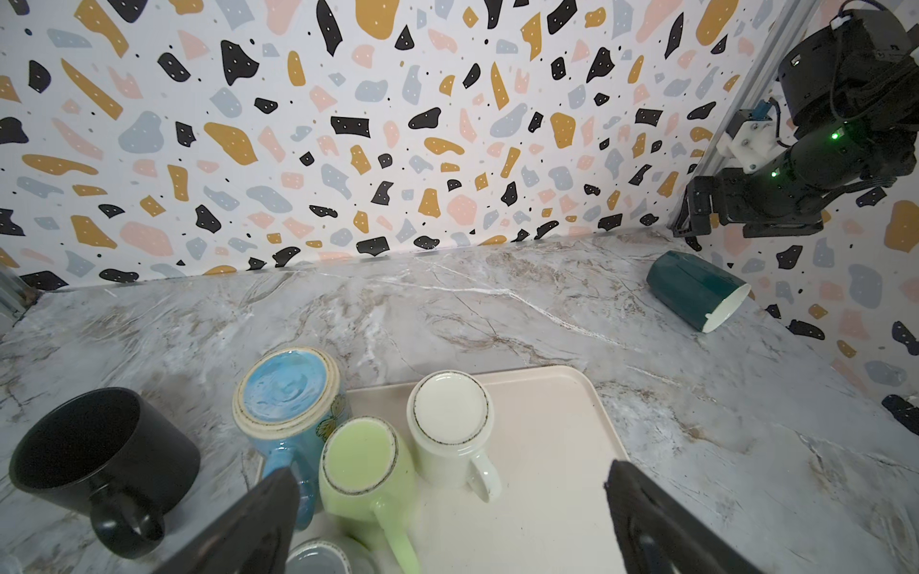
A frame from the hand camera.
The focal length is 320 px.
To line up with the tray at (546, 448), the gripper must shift right.
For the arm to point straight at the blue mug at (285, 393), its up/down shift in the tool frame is 9 cm down.
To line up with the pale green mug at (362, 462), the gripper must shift left.
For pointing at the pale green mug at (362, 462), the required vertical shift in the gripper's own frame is down.
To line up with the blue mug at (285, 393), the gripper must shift left.
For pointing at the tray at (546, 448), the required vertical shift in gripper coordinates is down.
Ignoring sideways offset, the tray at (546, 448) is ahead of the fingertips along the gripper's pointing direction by 19 cm.
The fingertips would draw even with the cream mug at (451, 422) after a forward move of 15 cm.
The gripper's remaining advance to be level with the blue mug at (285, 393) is 14 cm.
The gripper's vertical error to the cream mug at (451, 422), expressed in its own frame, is 13 cm down.
